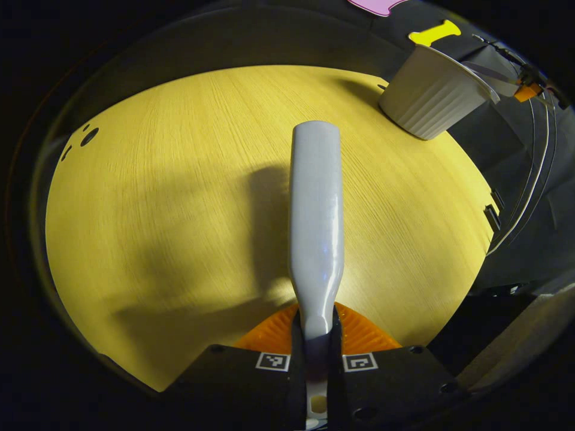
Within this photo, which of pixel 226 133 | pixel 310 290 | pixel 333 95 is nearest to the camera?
pixel 310 290

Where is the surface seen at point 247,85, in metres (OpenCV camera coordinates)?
(-0.088, -0.275, 0.277)

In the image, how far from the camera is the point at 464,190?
1.001 ft

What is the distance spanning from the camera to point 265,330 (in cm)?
9.6

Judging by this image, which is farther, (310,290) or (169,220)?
(169,220)

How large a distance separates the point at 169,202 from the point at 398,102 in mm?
446

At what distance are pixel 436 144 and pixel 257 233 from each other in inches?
19.29

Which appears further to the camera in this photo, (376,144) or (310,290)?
(376,144)

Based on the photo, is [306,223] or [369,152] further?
[369,152]

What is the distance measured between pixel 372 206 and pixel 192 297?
23.6cm

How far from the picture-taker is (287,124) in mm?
248

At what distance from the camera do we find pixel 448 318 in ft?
0.587

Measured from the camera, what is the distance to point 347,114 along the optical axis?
0.292 metres

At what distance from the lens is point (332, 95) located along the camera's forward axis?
0.312 m

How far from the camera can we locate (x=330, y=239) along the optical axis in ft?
0.360

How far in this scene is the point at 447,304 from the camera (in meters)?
0.189

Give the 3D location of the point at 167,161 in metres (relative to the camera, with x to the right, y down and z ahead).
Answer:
(-0.151, -0.073, 0.194)

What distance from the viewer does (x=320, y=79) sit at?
1.099 feet

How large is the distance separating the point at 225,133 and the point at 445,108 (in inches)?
15.41

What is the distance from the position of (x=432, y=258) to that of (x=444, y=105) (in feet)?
1.068

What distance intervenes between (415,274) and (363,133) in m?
0.265

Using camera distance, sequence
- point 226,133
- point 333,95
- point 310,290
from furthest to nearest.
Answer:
point 333,95 → point 226,133 → point 310,290

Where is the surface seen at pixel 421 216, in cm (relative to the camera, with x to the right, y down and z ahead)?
(20.0, 0.1, 23.8)
